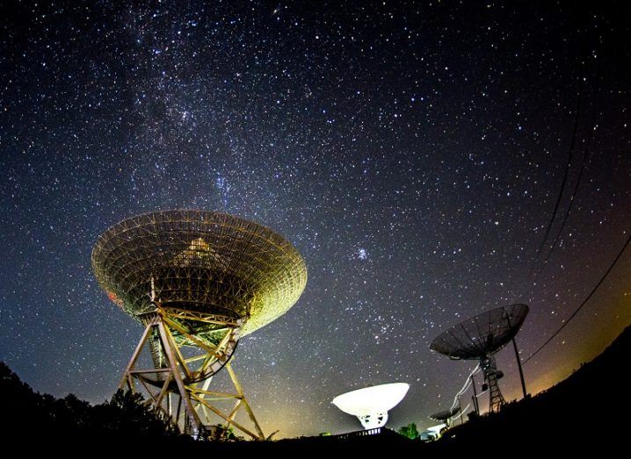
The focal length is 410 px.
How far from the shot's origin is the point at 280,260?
23125mm

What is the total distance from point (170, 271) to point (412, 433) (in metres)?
48.4

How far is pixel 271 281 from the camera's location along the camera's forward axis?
2358cm

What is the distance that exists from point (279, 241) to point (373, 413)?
720 inches

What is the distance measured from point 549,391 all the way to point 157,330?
62.1 feet

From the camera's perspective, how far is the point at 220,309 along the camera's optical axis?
2272 cm

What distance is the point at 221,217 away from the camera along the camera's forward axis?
2097 centimetres

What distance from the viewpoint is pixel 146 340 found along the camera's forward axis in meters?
20.6

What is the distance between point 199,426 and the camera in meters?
18.6

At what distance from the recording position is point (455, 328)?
926 inches

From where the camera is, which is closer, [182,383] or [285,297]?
[182,383]

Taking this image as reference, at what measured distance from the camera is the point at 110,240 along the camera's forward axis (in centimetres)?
2027

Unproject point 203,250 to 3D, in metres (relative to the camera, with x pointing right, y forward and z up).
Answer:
(-5.83, 21.12, -1.10)

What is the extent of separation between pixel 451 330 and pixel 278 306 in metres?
10.3

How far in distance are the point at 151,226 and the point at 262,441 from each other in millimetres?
11784

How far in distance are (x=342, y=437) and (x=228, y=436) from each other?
6.07m

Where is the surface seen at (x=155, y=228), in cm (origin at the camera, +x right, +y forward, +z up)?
(-797, 2017, 4)

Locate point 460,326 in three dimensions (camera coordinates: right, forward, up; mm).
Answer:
(8325, 23375, -5618)

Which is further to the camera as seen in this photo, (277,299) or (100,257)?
(277,299)

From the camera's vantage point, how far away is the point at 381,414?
33.4 m
